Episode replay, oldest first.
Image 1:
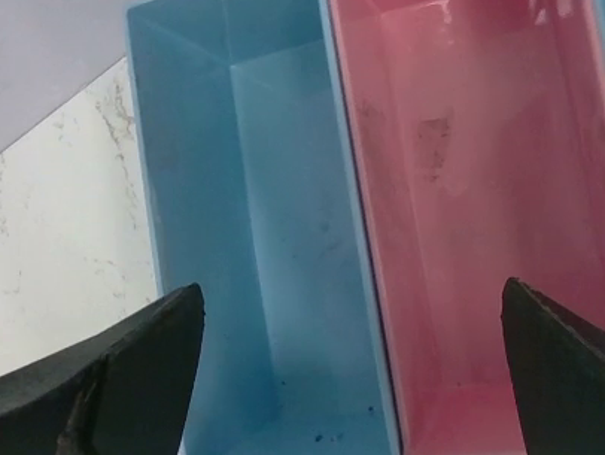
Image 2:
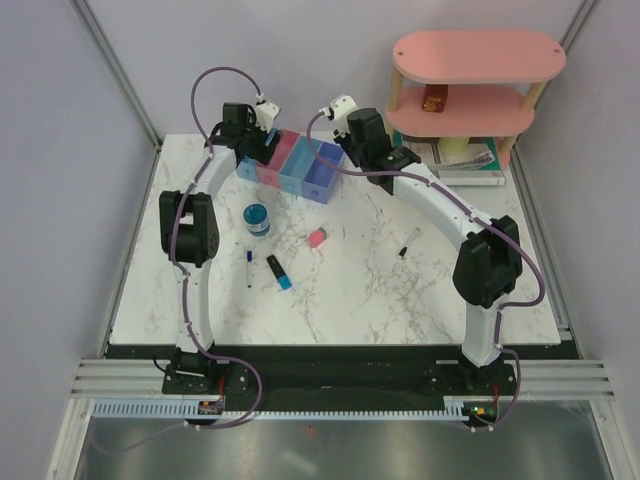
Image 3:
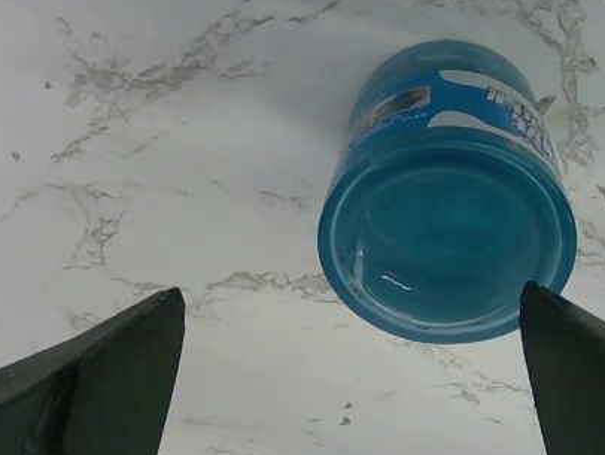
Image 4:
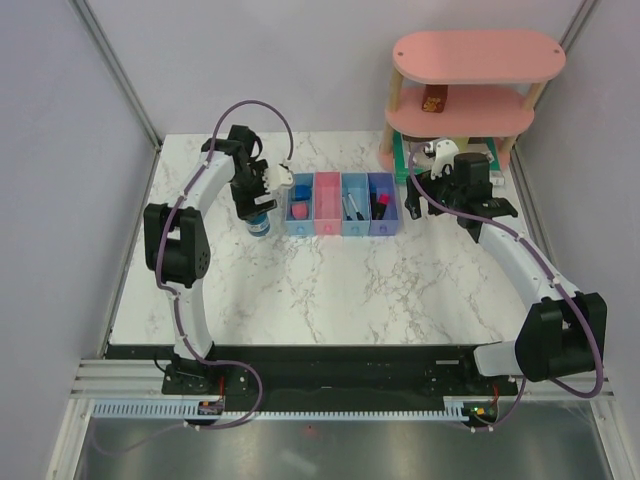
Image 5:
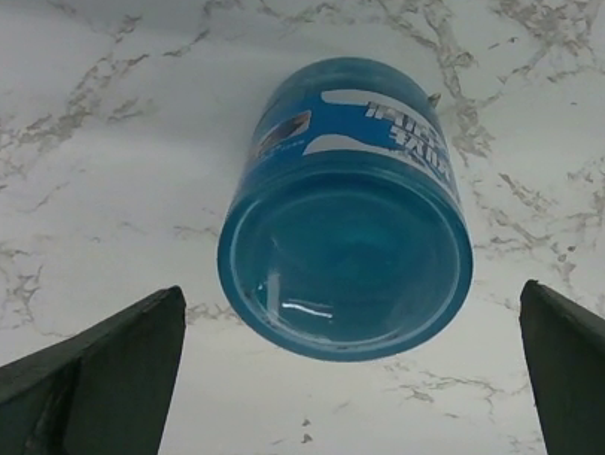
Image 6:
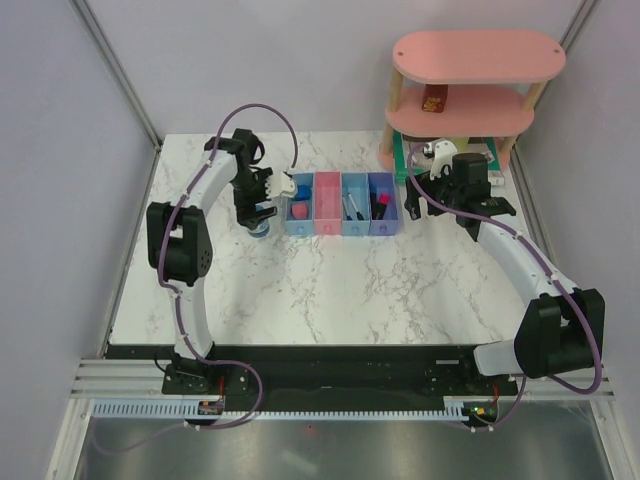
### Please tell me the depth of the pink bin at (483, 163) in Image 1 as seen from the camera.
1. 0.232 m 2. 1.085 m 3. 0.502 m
1

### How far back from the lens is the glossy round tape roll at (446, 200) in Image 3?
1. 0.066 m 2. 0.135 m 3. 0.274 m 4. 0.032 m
2

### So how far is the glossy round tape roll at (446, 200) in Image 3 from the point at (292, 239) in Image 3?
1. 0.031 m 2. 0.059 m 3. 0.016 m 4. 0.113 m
4

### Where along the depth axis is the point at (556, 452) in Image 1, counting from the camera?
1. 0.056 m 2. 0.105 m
2

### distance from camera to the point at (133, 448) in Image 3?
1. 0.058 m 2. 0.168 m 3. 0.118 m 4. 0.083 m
3

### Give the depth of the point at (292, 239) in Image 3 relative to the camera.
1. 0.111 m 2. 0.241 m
2

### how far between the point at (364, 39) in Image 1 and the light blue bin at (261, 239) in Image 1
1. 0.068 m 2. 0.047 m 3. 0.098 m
3

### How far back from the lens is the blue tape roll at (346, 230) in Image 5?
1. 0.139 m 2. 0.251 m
1

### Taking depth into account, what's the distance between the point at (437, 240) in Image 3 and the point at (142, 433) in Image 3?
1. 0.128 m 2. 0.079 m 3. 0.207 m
2

